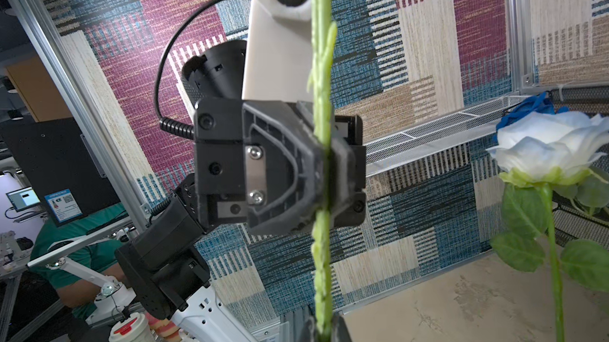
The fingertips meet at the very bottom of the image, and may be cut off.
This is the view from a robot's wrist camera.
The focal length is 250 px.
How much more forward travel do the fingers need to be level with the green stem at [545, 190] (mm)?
127 mm.
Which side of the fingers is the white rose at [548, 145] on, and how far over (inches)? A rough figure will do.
Right 7 in.
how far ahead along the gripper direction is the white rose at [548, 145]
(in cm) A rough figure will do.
12 cm.
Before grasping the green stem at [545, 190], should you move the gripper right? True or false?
True.
